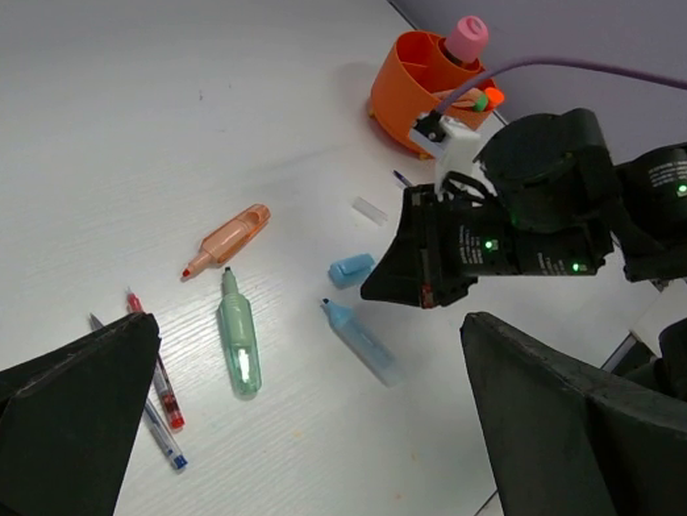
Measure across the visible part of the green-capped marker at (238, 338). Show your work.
True size ≈ 11.5 cm
Edges: (227, 267), (248, 395)
Apparent size = √((248 − 227)² + (395 − 267)²) = 130 px
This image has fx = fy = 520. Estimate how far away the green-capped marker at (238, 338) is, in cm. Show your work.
Distance from the camera = focal length × true size / apparent size = 520 × 11.5 / 130 = 46.0 cm
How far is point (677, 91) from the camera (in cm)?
68.1
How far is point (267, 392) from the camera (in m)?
0.422
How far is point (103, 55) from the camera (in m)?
0.548
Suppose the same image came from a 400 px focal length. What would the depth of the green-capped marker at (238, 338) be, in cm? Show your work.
Distance from the camera = focal length × true size / apparent size = 400 × 11.5 / 130 = 35.4 cm
